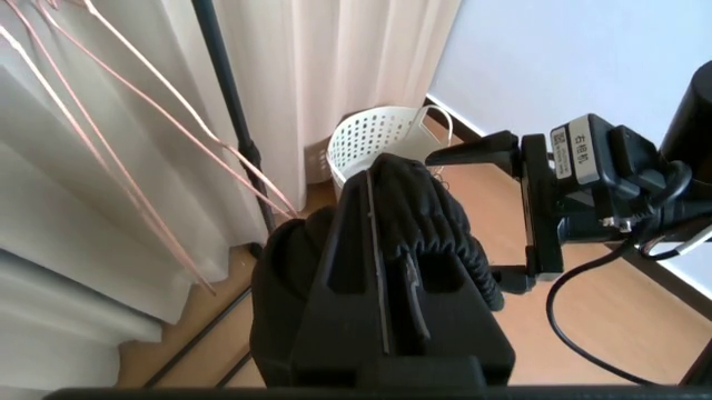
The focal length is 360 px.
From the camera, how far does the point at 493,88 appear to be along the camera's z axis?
1425 millimetres

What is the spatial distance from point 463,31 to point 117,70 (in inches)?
46.40

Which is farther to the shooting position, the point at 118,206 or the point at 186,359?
the point at 186,359

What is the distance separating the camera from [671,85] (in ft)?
3.304

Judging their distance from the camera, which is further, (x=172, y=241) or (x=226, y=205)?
(x=226, y=205)

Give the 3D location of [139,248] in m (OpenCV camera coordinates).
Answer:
(-0.535, 0.124, 0.916)

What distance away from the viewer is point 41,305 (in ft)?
2.500

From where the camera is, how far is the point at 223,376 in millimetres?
1171

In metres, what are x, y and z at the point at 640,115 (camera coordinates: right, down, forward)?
(0.886, -0.259, 1.109)

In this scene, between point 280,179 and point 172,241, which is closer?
point 172,241

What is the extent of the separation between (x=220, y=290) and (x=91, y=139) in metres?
0.840

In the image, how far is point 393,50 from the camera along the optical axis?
1172 mm

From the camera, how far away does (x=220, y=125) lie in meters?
0.776

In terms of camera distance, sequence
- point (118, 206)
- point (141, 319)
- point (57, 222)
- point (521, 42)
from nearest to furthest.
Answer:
1. point (57, 222)
2. point (118, 206)
3. point (141, 319)
4. point (521, 42)

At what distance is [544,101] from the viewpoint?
4.287 feet

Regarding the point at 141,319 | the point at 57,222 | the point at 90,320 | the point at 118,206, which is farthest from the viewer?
the point at 141,319

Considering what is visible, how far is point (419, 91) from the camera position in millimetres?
1615

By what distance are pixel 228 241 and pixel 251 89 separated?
638mm

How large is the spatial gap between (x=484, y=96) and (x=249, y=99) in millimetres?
1000

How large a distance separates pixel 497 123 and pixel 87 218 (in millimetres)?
1432

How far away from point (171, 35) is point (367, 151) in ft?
3.357

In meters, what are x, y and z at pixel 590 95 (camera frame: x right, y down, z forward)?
(0.774, -0.339, 1.175)

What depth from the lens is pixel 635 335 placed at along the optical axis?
1319 millimetres
